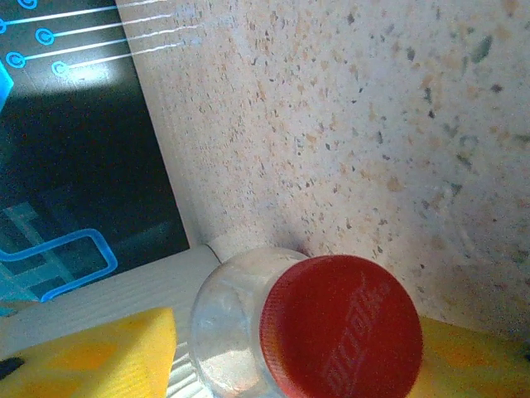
**does the gripper need to shift left to line up with the red cap
(1) Yes
(2) No**
2

**Give me the range from the camera to the red cap.
(1) 1.2 inches
(2) 4.1 inches
(3) 2.2 inches**
3

